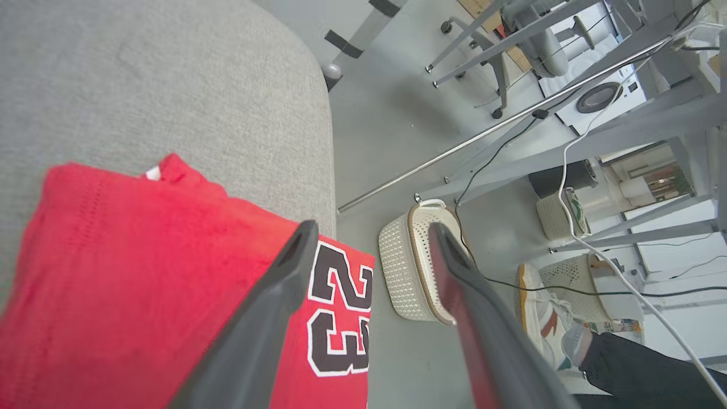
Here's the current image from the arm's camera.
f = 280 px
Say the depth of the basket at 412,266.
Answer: The basket at 412,266 lies at roughly 30.8 inches from the camera.
